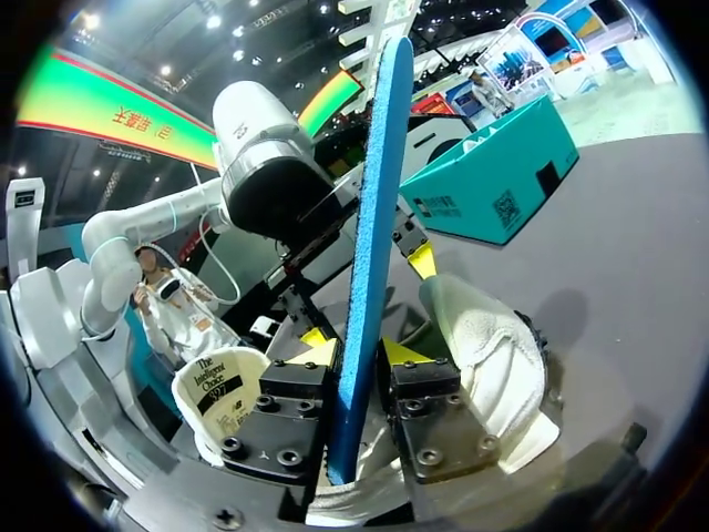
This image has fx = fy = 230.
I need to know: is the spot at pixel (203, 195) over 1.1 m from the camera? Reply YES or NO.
NO
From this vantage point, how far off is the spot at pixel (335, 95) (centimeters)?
About 578.0 cm from the camera.
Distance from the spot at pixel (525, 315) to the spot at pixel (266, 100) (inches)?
I get 14.2 in.
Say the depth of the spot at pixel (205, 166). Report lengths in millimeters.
About 5524 mm.
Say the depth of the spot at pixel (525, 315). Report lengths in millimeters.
That's 172 mm.
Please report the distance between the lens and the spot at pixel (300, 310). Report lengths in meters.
It's about 0.185 m away.
